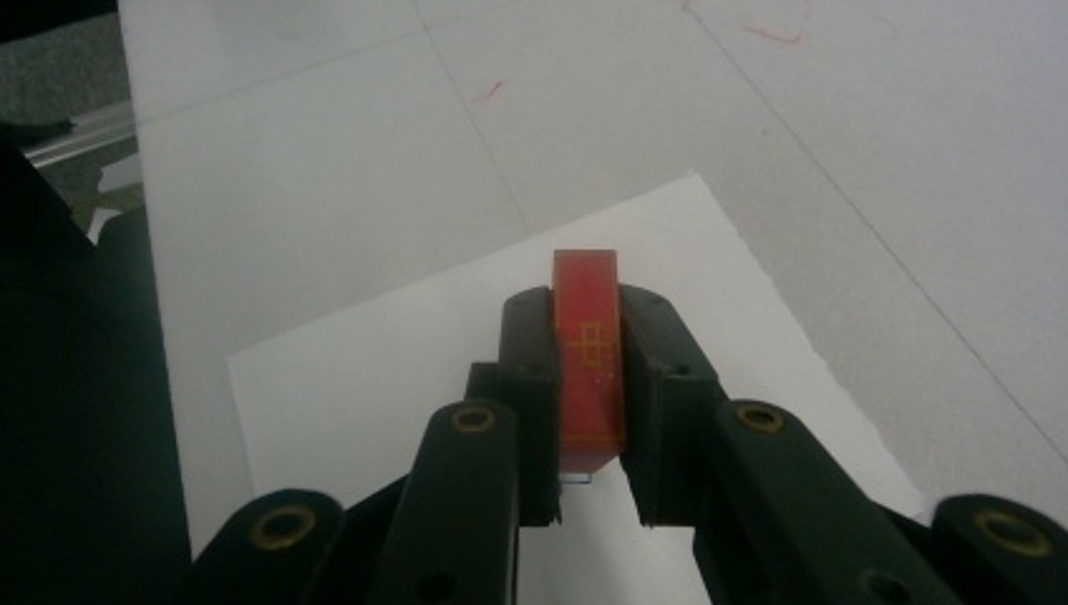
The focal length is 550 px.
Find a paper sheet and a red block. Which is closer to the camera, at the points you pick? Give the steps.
Paper sheet: at (343, 384), depth ≈ 14.6 cm
Red block: at (583, 268), depth ≈ 10.3 cm
Comparison: 10.3 < 14.6
Closer: red block
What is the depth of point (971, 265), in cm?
15.3
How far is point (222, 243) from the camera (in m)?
0.166
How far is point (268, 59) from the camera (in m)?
0.198
